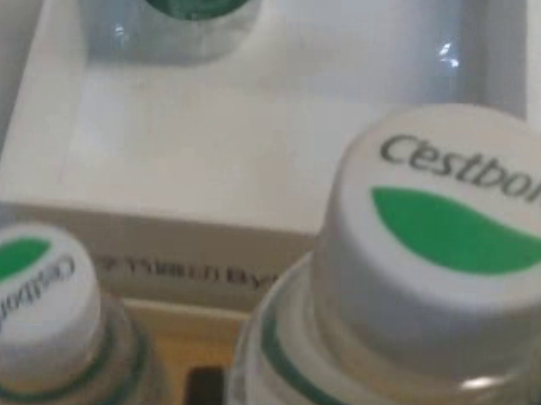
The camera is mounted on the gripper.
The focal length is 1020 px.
Which object lies further away from the lens, the point at [90, 390] or the point at [192, 344]?
Answer:
The point at [192, 344].
Which object lies further away from the lens, the point at [282, 73] or the point at [160, 336]?
Answer:
The point at [282, 73].
Which object lies further away from the lens, the point at [253, 85] or the point at [51, 17]?
Answer:
The point at [253, 85].
What's the distance from my viewpoint to the point at [506, 72]? A rough figure will do.
Answer:
Approx. 18 in.
How far is the point at [51, 17] located from the point at [282, 73]? A rough figure will do.
Answer:
Approx. 5 in.
Please determine how far apart the point at [160, 336] and the point at [506, 72] are. A rough figure will do.
Answer:
Approx. 7 in.
